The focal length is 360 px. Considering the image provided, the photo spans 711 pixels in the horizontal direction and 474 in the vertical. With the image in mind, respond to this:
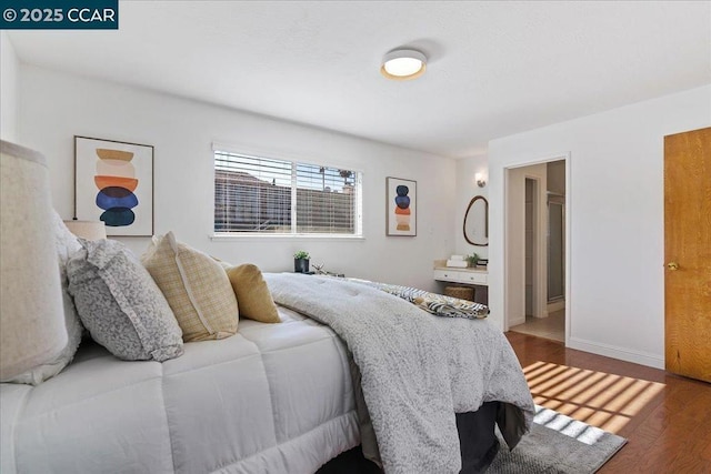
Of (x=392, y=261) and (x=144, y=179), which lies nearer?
(x=144, y=179)

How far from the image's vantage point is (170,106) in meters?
3.13

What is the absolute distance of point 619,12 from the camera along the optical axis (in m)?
1.99

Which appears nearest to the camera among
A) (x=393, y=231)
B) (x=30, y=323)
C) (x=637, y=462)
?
(x=30, y=323)

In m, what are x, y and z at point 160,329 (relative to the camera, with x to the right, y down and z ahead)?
(-0.61, 0.29, 1.14)

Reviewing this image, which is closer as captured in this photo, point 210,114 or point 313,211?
point 210,114

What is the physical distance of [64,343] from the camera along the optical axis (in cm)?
47

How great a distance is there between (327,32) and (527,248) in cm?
432

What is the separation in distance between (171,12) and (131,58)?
0.72m

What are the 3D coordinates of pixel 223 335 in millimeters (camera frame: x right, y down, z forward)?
(-491, 368, 1352)

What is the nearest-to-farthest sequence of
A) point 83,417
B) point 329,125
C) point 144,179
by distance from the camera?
point 83,417, point 144,179, point 329,125

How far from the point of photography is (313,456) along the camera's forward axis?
1.22 meters

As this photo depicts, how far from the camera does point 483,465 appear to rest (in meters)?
1.76

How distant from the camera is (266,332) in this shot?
1415 mm

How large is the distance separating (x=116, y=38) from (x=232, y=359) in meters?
2.23

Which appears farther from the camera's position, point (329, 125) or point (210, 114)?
point (329, 125)

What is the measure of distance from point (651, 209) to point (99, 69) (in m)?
4.66

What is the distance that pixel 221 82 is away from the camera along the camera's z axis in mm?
2879

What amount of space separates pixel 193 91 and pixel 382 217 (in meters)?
2.58

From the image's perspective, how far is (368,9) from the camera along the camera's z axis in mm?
1980

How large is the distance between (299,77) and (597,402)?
319cm

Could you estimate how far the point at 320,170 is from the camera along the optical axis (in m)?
4.21

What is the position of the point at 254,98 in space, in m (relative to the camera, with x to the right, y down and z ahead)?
(-0.89, -1.22, 3.19)
